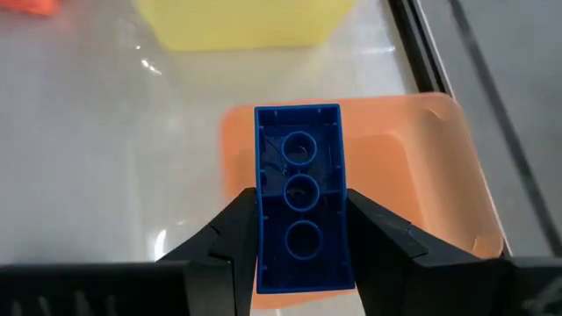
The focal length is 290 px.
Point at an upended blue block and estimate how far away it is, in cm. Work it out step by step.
Pixel: (303, 254)
Edges: (298, 106), (306, 290)
Size in the image = √((306 − 298)² + (290 − 106)²) = 184 px
True size ≈ 6.3 cm
Depth = focal length × true size ÷ size in the image = 290 × 6.3 ÷ 184 = 9.9 cm
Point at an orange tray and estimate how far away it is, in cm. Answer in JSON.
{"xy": [413, 166], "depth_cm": 26.5}
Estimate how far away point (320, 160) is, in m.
0.106
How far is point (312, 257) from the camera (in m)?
0.092
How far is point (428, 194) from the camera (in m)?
0.252
